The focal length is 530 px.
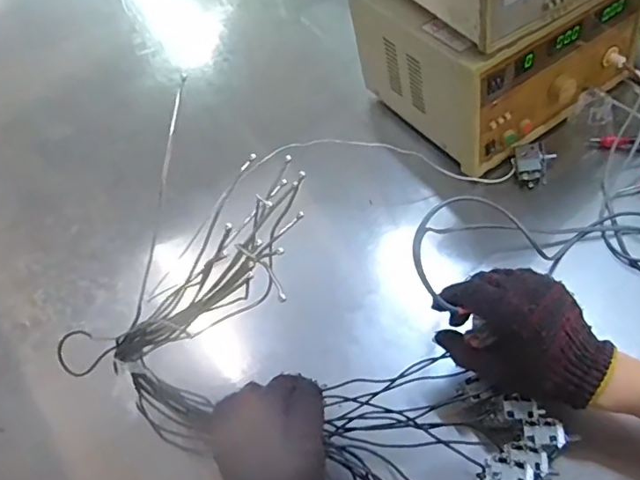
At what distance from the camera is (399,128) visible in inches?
32.19

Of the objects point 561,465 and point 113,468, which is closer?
point 561,465

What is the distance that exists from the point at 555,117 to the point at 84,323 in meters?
0.674

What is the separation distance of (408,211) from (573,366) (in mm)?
319

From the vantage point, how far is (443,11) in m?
0.589

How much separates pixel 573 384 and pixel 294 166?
0.451 meters

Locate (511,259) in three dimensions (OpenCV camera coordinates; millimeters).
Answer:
(227, 23, 599)

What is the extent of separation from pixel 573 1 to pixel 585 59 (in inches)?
6.84

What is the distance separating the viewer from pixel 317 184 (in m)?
0.731

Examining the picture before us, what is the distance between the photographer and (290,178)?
72.4 centimetres

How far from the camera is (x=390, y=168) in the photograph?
717 millimetres

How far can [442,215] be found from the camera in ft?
2.231

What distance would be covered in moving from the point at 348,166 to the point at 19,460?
68.0cm

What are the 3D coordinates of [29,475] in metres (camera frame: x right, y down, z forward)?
(-0.433, 0.362, 0.901)

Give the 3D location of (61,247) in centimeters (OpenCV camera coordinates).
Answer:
(-33.1, 1.1, 77.7)

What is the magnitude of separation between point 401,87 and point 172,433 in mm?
506

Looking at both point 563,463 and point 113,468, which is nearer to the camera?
point 563,463

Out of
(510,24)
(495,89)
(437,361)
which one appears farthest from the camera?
(495,89)

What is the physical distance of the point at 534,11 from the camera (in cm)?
54.8

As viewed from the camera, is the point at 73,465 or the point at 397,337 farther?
the point at 73,465

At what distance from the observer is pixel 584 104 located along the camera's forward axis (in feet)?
2.203

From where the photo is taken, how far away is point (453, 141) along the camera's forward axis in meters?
0.687

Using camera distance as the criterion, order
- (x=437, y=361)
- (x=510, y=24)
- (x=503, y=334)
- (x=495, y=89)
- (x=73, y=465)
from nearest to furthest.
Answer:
(x=503, y=334)
(x=437, y=361)
(x=510, y=24)
(x=495, y=89)
(x=73, y=465)
